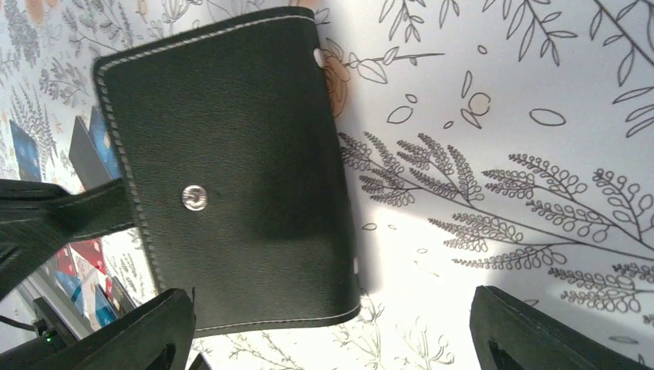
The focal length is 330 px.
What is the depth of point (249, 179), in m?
0.11
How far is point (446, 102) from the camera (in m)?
0.10
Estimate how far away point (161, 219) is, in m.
0.12
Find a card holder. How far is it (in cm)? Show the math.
Pixel: (217, 112)
Endpoints: (199, 28), (265, 329)
Apparent size = sqrt((265 - 199)**2 + (329 - 28)**2) = 308 px
Actual size ~ 10.5 cm
Distance from the camera = focal length * actual size / apparent size = 330 * 10.5 / 308 = 11.2 cm
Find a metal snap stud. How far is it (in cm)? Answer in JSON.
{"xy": [193, 194], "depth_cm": 11.4}
